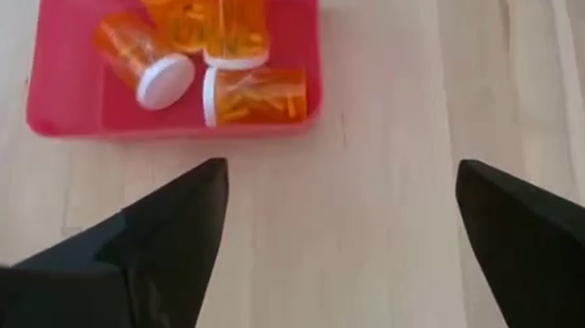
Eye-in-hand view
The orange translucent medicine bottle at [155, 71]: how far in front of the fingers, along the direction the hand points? 170 mm.
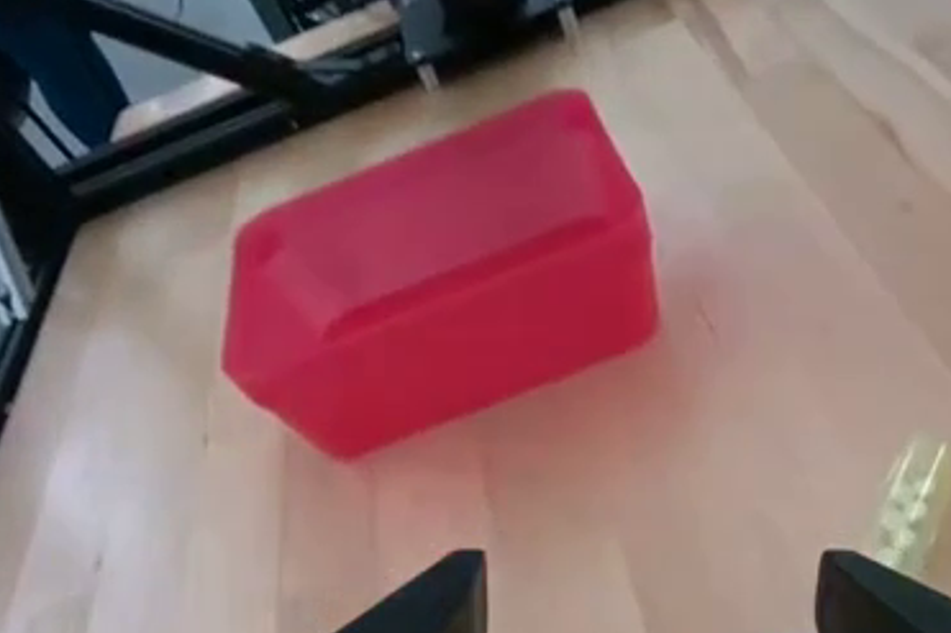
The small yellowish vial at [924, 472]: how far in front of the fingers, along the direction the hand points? 167 mm.
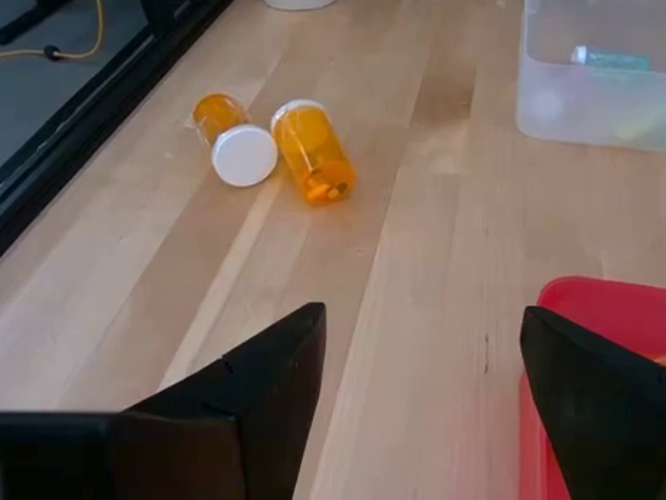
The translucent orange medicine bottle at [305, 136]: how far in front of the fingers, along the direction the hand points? 227 mm.
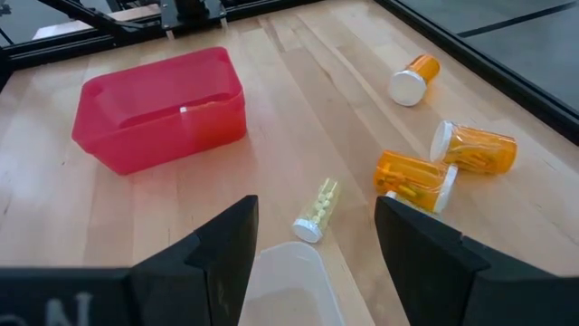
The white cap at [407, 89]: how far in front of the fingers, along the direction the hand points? 285 mm.
